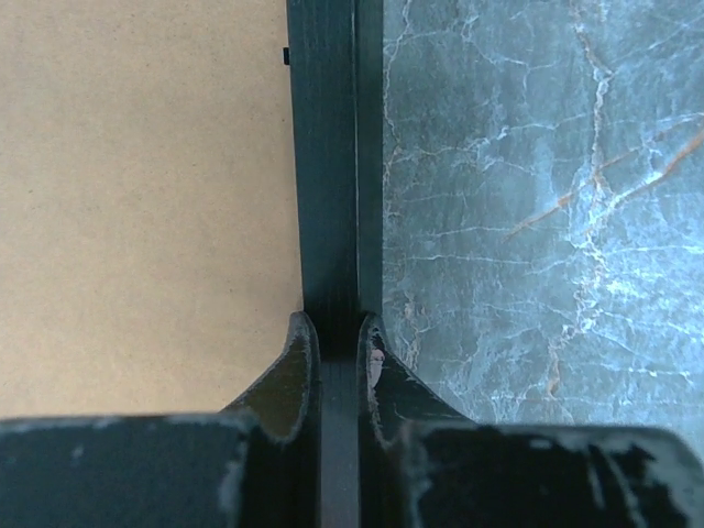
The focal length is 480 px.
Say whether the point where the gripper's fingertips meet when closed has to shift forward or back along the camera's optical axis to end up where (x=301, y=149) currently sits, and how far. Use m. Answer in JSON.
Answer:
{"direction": "back", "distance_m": 0.021}

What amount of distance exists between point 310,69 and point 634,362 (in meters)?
0.126

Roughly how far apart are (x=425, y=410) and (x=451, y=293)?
0.263 feet

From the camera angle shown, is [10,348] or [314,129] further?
[10,348]

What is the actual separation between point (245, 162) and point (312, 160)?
0.036 meters

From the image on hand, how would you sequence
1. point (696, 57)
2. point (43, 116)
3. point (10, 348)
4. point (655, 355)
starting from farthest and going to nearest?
1. point (10, 348)
2. point (43, 116)
3. point (655, 355)
4. point (696, 57)

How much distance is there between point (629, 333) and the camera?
0.141 meters

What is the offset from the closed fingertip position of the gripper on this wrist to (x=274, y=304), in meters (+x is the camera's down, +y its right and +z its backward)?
(-0.005, -0.025, -0.020)

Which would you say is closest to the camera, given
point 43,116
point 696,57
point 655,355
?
point 696,57

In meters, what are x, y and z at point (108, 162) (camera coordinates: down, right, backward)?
(-0.036, -0.087, -0.169)

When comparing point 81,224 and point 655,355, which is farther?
point 81,224

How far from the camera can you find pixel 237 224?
163 mm

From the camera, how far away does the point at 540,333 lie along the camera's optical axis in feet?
0.488

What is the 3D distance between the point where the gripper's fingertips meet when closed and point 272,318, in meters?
0.034

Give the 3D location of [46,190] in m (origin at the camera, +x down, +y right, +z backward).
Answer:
(-0.028, -0.117, -0.180)

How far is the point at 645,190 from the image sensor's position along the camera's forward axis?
0.127m

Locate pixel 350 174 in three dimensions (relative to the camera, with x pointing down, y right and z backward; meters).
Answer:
(-0.024, 0.000, -0.128)

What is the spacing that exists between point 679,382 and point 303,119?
0.438 feet

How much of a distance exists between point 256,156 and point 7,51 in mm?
100

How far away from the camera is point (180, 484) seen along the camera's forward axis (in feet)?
0.102

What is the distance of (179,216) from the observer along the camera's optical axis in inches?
6.62

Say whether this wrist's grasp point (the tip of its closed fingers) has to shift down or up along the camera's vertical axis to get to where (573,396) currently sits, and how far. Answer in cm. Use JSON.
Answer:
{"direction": "down", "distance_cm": 2.4}

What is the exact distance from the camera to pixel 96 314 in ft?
0.634

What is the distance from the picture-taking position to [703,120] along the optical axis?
118 millimetres

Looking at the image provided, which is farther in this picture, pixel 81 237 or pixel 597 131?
pixel 81 237

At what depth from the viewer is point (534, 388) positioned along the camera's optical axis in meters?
0.156

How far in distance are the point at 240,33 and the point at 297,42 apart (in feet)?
0.106
